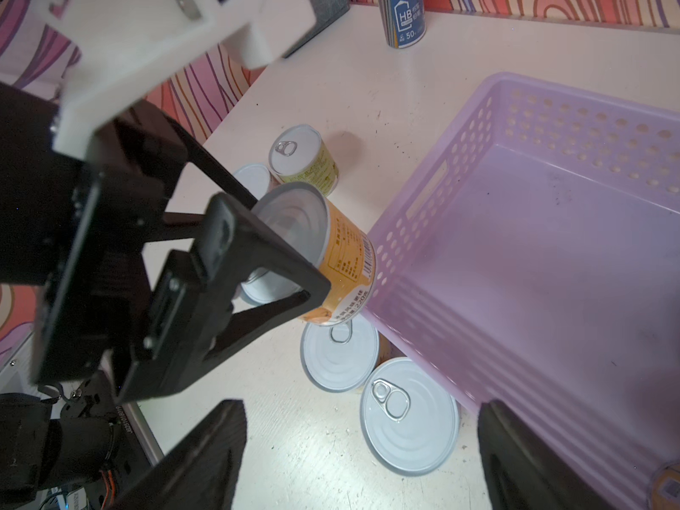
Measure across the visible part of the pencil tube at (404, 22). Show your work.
Actual span ~ 6.4 cm
Opposite edges: (383, 25), (424, 21)
Span in pixels = sqrt((424 - 383)**2 + (25 - 21)**2) = 41 px
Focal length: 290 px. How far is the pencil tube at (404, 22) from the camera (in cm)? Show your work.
Depth = focal length * actual span / span in pixels = 290 * 6.4 / 41 = 45.3 cm
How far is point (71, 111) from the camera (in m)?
0.075
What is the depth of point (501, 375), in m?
0.260
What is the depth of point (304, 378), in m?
0.313
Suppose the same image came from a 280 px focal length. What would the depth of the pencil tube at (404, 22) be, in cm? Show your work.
Depth = focal length * actual span / span in pixels = 280 * 6.4 / 41 = 43.7 cm
